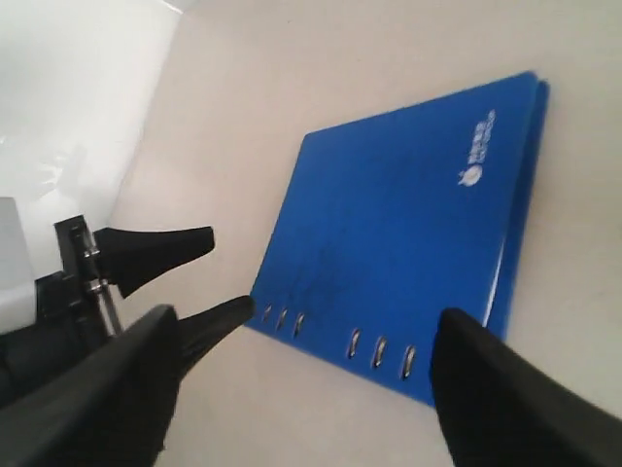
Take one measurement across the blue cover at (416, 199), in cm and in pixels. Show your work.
Real size: about 15.8 cm
Endpoints: (357, 373), (452, 94)
Apparent size = sqrt((452 - 357)^2 + (373 - 94)^2) = 295 px
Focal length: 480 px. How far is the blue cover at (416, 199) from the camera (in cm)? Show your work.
Distance from the camera = focal length * real size / apparent size = 480 * 15.8 / 295 = 25.7 cm
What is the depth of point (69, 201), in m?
0.83
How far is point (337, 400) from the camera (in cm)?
28.1
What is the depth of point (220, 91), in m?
0.62
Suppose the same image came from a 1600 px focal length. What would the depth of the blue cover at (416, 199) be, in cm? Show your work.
Distance from the camera = focal length * real size / apparent size = 1600 * 15.8 / 295 = 85.7 cm
